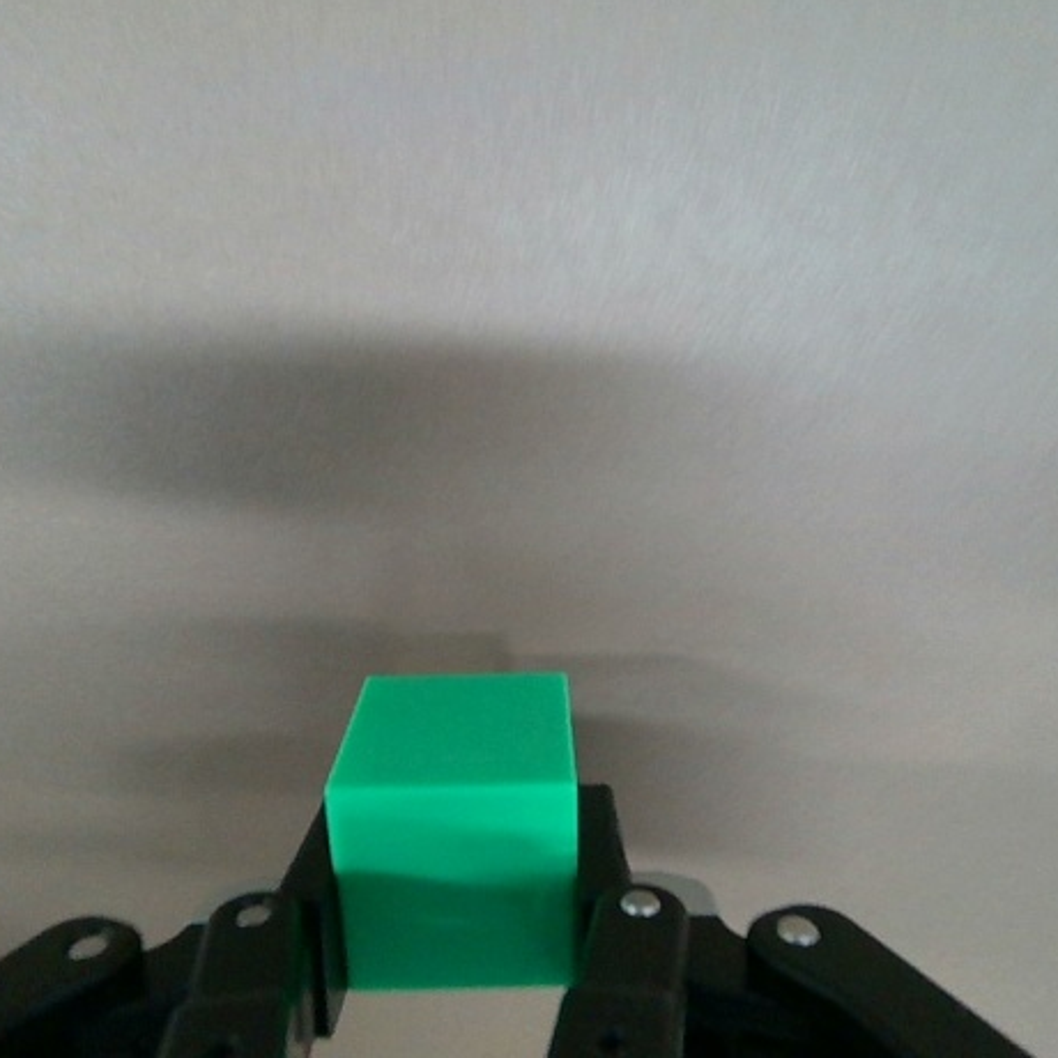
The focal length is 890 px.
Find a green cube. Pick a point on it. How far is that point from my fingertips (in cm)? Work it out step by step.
Where the fingertips would meet: at (468, 833), depth ~ 16.4 cm
Green cube: at (454, 783), depth ~ 12.1 cm
Forward = object depth - fingertip depth = 12.1 - 16.4 = -4.3 cm
Right of the fingertips ~ 0.1 cm
Down from the fingertips ~ -2.2 cm
Total distance = sqrt(forward**2 + right**2 + down**2) = sqrt((-4.3)**2 + 0.1**2 + (-2.2)**2) = 4.8 cm
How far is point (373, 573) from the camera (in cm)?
17.3
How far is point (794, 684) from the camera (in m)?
0.175
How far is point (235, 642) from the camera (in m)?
0.177
